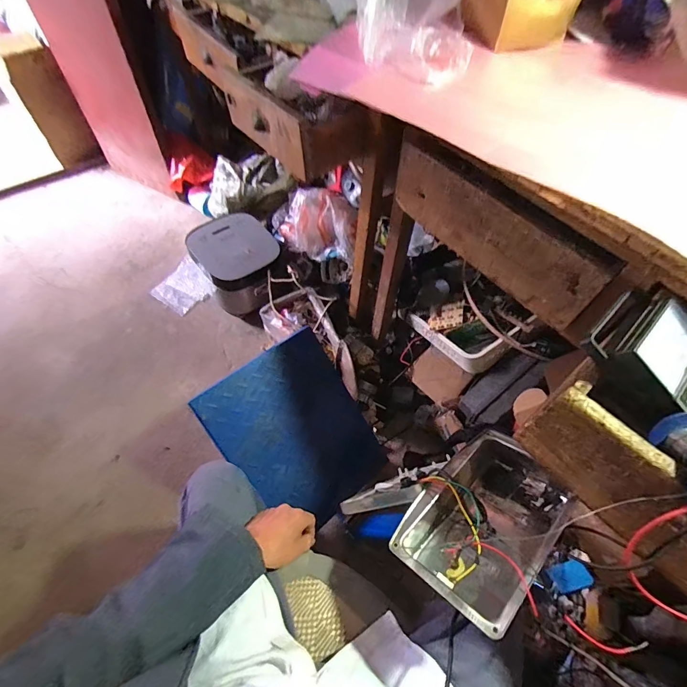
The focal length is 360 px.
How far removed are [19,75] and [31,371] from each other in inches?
58.13

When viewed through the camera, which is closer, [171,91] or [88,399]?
[88,399]

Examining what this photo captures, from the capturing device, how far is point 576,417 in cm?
37.8

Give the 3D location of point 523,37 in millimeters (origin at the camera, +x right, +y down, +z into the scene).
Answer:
(319, -541, 642)

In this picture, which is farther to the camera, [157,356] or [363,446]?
[157,356]

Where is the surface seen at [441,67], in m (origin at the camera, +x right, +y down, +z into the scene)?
(0.162, -0.457, 0.600)

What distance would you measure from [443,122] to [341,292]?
0.858 meters

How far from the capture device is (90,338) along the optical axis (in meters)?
1.326

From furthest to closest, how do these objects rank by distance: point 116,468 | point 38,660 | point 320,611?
point 116,468 > point 320,611 > point 38,660

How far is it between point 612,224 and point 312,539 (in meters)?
0.599

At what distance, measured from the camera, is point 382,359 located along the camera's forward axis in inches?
47.40

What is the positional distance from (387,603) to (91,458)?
93.9cm

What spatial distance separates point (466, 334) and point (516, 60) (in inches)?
22.29

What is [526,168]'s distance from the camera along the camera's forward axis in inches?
20.79

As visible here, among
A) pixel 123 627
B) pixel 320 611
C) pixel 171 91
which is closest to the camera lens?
pixel 123 627

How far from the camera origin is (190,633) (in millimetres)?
377

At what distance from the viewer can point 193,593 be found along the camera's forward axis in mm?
395

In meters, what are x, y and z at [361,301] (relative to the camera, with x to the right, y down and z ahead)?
(0.061, -0.139, 1.208)

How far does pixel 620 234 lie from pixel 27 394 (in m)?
1.557

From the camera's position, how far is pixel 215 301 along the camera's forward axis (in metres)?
1.409

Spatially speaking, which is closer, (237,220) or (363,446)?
(363,446)

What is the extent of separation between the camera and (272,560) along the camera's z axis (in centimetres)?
48.4

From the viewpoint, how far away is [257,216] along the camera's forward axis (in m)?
1.412
